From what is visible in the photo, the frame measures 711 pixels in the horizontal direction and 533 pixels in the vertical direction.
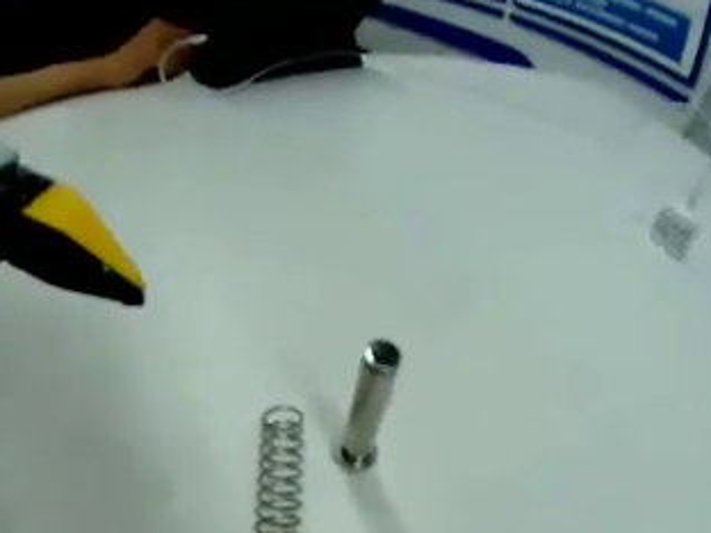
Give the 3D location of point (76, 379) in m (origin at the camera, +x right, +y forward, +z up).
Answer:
(-0.121, 0.178, -0.045)

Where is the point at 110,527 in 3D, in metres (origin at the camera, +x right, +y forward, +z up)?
(-0.084, 0.131, -0.087)

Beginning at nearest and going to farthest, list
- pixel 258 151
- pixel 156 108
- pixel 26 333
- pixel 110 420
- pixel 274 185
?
pixel 110 420 < pixel 26 333 < pixel 274 185 < pixel 258 151 < pixel 156 108

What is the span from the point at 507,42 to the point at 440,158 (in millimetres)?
2733

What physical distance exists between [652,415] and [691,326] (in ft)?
0.37

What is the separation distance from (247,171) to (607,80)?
7.885 ft

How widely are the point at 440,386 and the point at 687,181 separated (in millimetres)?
583

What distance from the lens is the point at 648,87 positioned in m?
1.87

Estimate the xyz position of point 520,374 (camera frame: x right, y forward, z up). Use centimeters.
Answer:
(8.0, 21.6, -4.8)

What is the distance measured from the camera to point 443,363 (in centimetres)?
21.5

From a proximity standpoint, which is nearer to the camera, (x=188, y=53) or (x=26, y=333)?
(x=26, y=333)

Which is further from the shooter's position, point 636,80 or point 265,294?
point 636,80

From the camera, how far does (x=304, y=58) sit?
1.833ft

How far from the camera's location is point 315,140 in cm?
39.6

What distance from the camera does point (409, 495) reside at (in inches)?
6.29

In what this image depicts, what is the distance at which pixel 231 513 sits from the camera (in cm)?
14.4

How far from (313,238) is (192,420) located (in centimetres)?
13.7

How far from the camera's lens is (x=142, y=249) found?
25.5 cm

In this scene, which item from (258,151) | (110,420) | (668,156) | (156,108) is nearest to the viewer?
(110,420)

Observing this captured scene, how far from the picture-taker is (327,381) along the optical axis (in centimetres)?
19.7

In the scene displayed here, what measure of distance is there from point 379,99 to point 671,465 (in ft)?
1.46

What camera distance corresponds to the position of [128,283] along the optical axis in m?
0.13

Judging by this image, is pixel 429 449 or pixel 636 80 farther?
pixel 636 80
